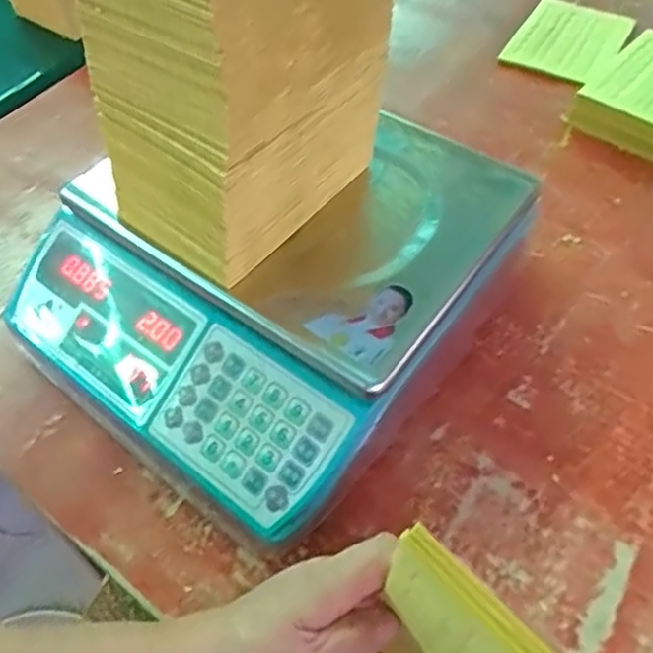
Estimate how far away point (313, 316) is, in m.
0.463
